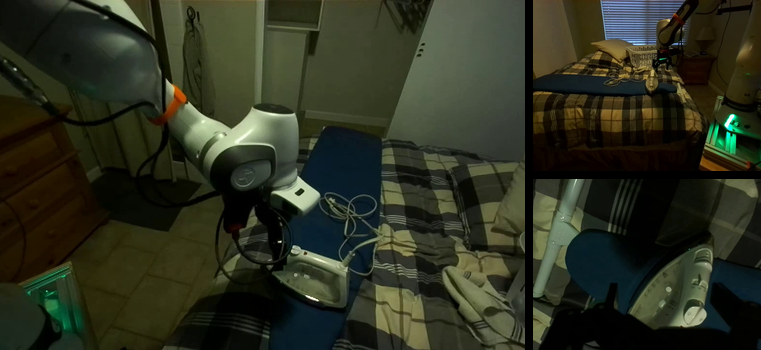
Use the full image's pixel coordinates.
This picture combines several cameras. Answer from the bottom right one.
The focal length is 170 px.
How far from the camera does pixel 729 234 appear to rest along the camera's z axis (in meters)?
0.335

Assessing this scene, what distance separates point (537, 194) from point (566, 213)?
0.079 metres

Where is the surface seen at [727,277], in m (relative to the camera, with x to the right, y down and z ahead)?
(0.157, 0.025, 0.354)

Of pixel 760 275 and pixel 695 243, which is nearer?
pixel 695 243

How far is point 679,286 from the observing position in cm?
26.3

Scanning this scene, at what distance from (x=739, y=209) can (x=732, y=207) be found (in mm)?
16

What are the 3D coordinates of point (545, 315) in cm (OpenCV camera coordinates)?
(-24.7, 12.6, 40.6)

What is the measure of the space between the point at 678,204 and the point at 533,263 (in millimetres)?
352

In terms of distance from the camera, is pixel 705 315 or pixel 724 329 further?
pixel 724 329

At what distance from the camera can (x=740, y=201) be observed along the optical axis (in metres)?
0.335

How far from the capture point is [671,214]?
1.056ft

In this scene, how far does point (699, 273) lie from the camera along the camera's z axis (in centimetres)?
25.1

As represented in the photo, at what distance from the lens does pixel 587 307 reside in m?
0.396

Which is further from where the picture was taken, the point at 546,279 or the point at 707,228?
the point at 546,279

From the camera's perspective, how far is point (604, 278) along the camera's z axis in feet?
1.183

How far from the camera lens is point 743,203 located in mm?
336

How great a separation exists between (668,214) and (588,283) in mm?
217

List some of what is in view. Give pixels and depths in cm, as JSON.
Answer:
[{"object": "iron", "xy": [694, 274], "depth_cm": 25.2}, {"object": "white metal tube", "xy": [545, 269], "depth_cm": 38.7}]
